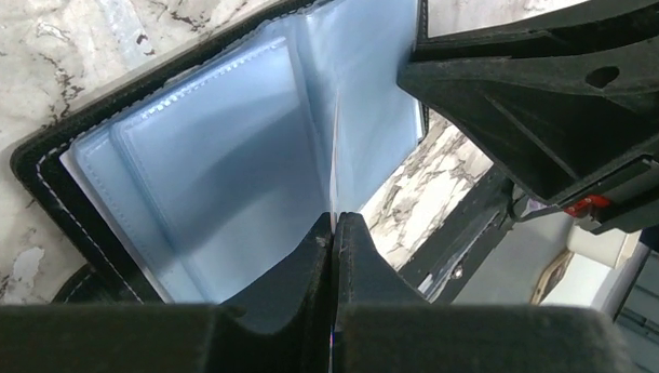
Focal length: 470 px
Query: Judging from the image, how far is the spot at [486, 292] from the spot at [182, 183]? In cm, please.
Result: 44.4
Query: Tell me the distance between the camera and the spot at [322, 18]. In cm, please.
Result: 14.7
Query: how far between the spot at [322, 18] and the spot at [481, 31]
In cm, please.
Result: 6.6
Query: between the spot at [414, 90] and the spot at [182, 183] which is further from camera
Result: spot at [414, 90]
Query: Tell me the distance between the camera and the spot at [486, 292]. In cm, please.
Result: 50.7
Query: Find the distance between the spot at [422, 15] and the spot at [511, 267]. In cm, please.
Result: 43.5
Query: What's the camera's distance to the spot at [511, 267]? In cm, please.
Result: 55.0
